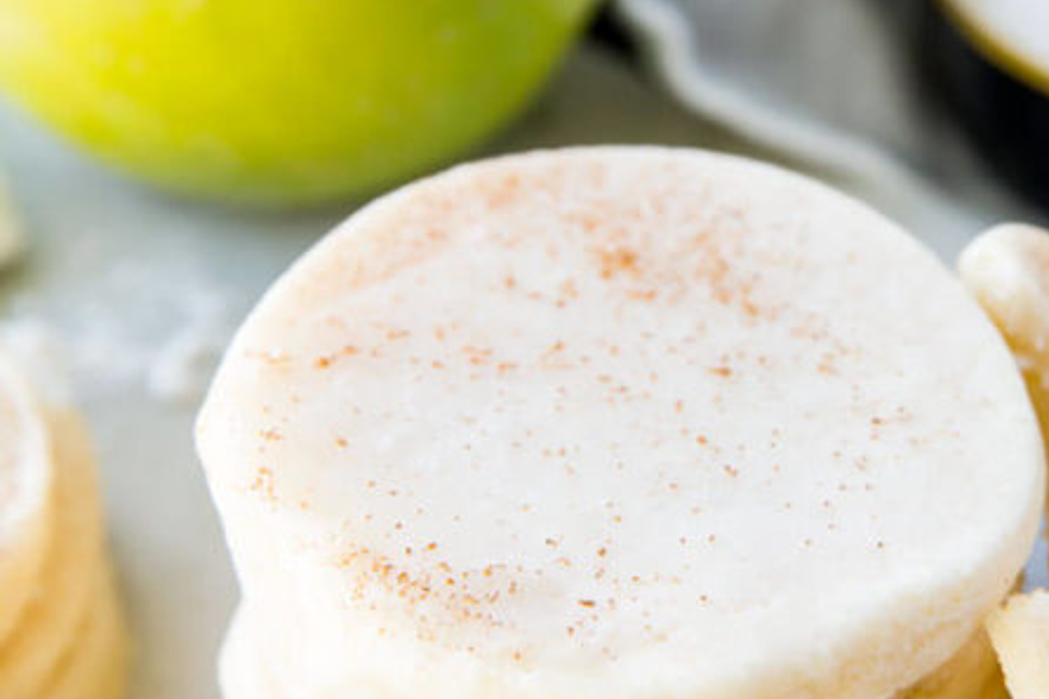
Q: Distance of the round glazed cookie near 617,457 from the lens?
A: about 36 cm
